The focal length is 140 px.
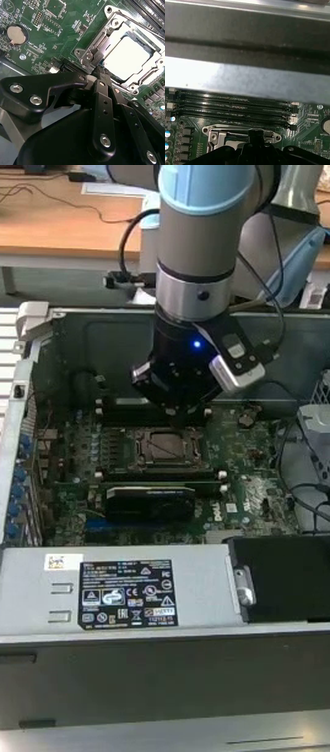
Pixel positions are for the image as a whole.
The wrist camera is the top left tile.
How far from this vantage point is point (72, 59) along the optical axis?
0.549ft

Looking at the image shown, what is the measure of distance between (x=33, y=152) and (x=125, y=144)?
47 millimetres

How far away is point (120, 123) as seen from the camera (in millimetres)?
88

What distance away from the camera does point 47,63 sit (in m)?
0.174

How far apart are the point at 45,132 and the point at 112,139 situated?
0.102 feet

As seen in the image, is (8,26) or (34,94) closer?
(34,94)

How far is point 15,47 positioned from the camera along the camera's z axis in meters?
0.167

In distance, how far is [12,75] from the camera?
171 mm

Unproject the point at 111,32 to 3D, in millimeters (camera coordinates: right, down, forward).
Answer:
(30, -53, 140)

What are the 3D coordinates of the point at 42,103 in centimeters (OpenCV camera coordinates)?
(-2.0, 1.1, 7.1)

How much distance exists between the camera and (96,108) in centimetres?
8.1

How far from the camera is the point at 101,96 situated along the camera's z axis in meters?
0.096

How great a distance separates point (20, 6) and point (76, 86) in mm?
107

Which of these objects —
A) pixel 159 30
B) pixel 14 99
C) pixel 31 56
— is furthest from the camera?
pixel 31 56

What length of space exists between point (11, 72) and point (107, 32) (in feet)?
0.408

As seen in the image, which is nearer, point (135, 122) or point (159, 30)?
point (135, 122)

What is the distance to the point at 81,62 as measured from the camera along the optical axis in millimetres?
163
